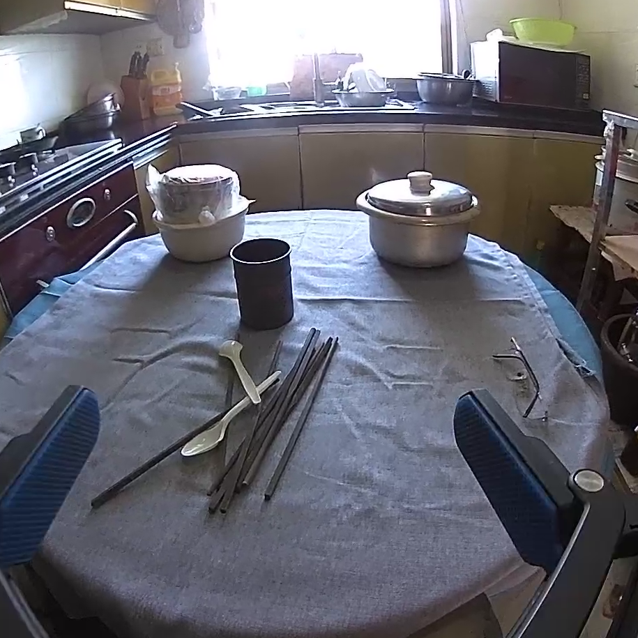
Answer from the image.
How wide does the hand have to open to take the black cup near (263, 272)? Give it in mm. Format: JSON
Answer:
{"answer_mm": 73}
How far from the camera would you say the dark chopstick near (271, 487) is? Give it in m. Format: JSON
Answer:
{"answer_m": 0.345}
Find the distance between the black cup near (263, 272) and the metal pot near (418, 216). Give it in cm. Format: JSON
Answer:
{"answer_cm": 28.1}
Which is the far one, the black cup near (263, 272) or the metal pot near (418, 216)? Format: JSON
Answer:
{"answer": "metal pot"}
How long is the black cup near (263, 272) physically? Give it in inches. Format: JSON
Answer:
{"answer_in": 5.0}
